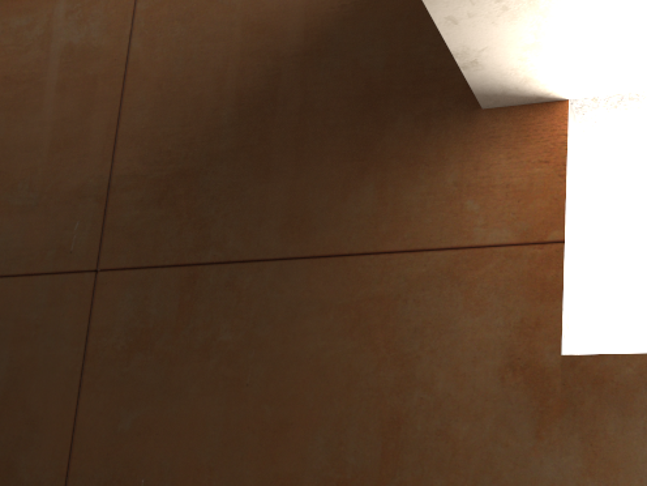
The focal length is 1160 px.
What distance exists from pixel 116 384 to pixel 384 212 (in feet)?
2.59

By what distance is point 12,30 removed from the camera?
3.43 metres

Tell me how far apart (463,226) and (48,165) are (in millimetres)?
1215

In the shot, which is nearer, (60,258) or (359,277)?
(359,277)

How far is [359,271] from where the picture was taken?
107 inches

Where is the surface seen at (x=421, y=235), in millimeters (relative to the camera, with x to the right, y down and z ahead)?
(227, -15, 2679)

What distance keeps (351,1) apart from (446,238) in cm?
72

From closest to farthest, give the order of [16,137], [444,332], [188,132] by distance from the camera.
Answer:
[444,332]
[188,132]
[16,137]

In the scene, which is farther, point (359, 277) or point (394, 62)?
point (394, 62)

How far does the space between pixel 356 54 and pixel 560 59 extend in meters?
0.60

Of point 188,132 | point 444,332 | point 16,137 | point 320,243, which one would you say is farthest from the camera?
point 16,137

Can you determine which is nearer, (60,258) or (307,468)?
(307,468)

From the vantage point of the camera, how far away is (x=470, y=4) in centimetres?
234

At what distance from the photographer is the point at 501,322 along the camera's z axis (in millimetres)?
2528

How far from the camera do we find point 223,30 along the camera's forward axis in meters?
3.12

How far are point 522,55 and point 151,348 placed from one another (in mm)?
1125

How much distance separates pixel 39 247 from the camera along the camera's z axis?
3.10 m

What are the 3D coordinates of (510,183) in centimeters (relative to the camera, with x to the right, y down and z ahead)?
(42, -13, 264)

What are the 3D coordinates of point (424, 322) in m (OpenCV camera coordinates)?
(0.23, 0.18, 2.60)

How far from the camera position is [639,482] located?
7.53 feet

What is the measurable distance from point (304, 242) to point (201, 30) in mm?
724

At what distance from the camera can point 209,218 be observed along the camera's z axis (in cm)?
292

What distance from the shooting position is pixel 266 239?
284 cm
